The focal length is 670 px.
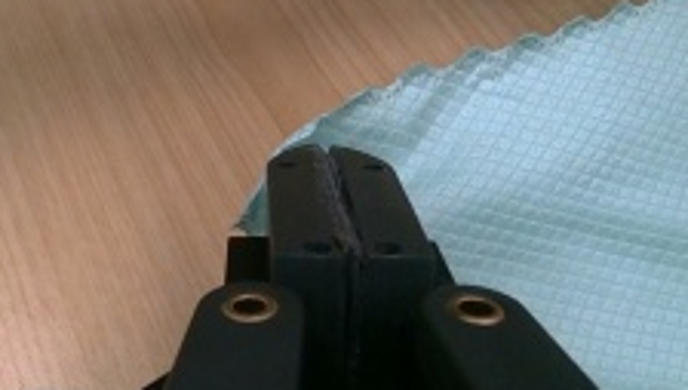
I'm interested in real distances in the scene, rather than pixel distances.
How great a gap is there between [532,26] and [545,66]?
27mm

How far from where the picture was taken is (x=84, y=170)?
15.1 cm

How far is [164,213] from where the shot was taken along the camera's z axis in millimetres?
149

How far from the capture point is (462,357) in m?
0.07

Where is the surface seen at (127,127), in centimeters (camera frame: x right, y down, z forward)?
(-5.3, -1.7, 15.9)

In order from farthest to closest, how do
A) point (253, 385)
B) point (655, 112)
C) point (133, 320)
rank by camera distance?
1. point (655, 112)
2. point (133, 320)
3. point (253, 385)

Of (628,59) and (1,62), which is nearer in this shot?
(1,62)

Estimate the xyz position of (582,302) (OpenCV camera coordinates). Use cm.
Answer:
(4.9, 2.2, 14.7)

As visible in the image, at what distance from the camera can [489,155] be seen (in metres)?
0.17

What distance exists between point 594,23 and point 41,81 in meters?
0.15

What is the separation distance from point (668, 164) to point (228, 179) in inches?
4.34

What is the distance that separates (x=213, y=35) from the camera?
18.1 centimetres

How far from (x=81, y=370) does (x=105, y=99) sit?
6.9cm

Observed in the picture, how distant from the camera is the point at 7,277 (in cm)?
13.4

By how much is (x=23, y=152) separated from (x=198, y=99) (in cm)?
4.5

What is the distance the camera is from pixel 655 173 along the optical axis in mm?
175

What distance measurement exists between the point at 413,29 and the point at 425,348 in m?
0.14

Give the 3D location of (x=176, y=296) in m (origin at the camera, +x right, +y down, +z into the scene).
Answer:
(-0.036, 0.021, 0.139)

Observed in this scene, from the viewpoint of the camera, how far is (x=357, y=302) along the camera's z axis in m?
0.08

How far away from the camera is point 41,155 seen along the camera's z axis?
15.1 centimetres

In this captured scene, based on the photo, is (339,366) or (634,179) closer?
(339,366)

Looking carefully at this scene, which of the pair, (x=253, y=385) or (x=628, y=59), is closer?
(x=253, y=385)

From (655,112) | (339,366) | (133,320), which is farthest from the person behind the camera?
(655,112)
